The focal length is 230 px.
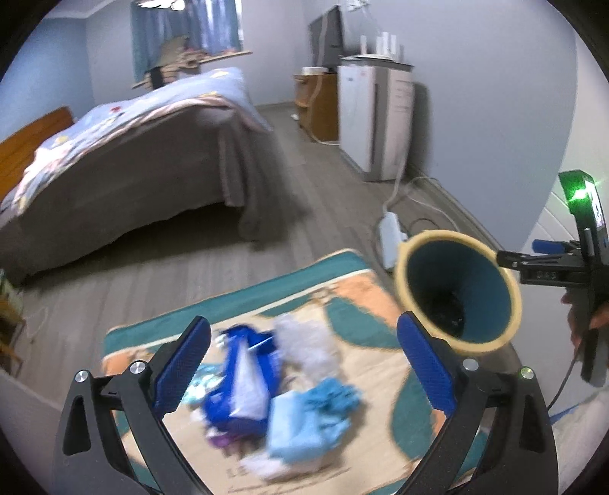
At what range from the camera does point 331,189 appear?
1.036 metres

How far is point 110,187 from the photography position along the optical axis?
597 mm

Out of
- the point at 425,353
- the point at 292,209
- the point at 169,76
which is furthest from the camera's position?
the point at 169,76

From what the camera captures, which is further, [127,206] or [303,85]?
[303,85]

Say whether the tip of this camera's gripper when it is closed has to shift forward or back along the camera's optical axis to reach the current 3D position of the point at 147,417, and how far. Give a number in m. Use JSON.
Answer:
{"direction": "back", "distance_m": 0.089}

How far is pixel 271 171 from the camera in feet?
3.978

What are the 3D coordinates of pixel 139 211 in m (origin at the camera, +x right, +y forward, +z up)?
(-0.596, 0.684, 0.144)

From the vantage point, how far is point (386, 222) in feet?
2.542

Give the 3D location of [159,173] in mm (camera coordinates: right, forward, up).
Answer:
(-473, 625, 252)

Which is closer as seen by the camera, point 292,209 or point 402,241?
point 402,241

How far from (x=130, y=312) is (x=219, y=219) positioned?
512 millimetres

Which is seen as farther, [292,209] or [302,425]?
[292,209]

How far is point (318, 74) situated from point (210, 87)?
0.924 metres

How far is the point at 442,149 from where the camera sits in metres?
0.813

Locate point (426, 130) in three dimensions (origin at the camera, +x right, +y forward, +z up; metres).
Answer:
(0.561, 0.871, 0.556)

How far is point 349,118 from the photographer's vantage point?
1.037 meters

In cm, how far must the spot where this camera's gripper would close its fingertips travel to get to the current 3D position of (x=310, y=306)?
21.9

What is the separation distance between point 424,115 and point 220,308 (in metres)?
1.109

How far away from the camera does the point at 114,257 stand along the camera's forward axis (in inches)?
31.16

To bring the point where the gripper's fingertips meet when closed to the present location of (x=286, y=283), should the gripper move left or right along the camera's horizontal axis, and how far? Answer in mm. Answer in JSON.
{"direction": "left", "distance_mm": 30}

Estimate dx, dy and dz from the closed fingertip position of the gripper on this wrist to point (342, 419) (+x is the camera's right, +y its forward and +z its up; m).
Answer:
(0.042, 0.077, -0.149)

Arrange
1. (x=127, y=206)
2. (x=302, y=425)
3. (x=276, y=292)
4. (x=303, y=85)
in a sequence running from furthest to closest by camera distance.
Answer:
(x=303, y=85) → (x=127, y=206) → (x=276, y=292) → (x=302, y=425)

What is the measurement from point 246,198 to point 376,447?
2.430 feet

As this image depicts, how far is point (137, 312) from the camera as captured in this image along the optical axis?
0.606m

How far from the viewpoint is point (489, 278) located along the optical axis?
368 millimetres

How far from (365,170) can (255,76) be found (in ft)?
7.979

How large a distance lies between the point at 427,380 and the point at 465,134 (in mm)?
947
